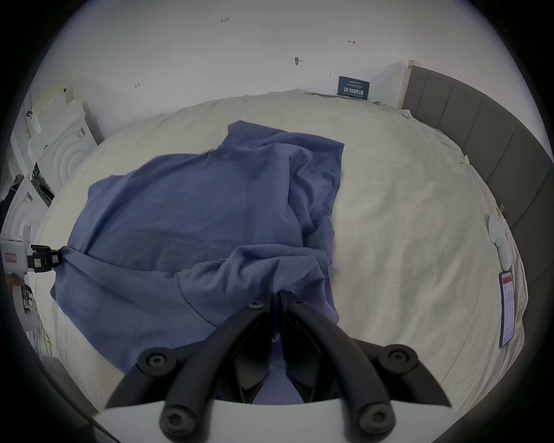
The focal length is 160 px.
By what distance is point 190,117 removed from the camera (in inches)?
18.62

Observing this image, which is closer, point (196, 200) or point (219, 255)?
point (219, 255)

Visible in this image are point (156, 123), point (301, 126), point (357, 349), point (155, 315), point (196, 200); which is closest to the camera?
point (357, 349)

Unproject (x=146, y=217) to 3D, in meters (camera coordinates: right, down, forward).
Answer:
(-0.196, -0.006, 0.194)

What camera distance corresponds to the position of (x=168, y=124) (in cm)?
47.0

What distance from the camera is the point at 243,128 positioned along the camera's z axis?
0.234 m

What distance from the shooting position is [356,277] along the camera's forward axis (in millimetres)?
149

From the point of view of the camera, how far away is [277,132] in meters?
0.229

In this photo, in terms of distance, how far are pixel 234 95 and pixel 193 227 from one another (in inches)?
34.24

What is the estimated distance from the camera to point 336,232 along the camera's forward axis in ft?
0.582

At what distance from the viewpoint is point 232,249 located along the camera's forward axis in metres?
0.163

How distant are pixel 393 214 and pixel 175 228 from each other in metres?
0.286

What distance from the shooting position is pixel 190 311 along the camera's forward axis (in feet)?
0.426

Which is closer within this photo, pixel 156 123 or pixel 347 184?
pixel 347 184

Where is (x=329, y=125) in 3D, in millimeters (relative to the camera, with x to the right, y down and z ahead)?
(124, -233, 339)

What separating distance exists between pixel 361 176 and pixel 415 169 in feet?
0.483

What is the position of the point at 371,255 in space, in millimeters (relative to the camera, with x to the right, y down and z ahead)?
(103, 37, 160)

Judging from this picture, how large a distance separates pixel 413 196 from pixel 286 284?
24.2cm

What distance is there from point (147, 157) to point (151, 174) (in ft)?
0.465

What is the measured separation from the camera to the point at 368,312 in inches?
5.08

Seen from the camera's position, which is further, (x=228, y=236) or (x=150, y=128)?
(x=150, y=128)

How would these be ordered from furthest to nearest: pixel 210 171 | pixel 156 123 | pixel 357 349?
pixel 156 123 > pixel 210 171 > pixel 357 349

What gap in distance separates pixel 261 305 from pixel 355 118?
50.9cm
